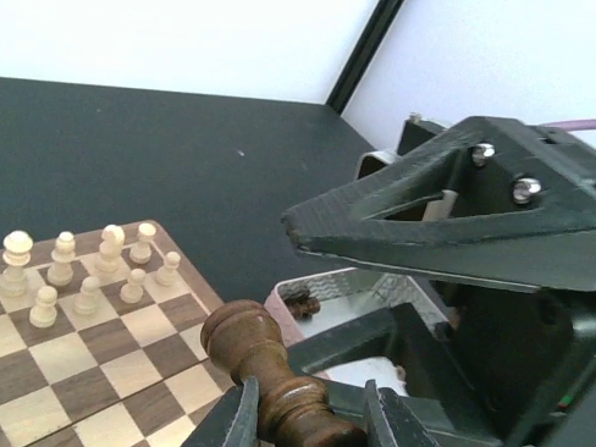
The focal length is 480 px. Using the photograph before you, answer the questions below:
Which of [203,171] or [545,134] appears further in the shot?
[203,171]

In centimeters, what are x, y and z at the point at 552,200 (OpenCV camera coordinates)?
(6.4, -0.6, 11.8)

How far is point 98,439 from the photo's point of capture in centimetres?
26.9

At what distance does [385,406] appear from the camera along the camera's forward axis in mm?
78

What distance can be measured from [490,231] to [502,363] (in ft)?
0.212

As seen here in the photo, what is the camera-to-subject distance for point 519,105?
0.727 meters

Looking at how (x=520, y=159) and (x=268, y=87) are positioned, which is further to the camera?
(x=268, y=87)

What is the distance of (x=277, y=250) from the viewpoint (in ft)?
1.684

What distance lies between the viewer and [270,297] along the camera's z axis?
15.47 inches

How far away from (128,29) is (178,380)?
0.481 m

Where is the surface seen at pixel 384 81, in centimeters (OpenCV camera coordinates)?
(16.0, -26.3, 89.5)

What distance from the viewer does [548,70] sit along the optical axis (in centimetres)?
69.4

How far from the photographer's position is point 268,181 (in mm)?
613

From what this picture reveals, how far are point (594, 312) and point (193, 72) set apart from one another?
2.253 feet

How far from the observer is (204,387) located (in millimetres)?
323

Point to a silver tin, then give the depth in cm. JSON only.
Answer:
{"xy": [334, 287], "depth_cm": 47.3}

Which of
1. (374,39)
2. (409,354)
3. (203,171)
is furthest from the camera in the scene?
(374,39)

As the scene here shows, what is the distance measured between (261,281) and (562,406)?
0.340 meters
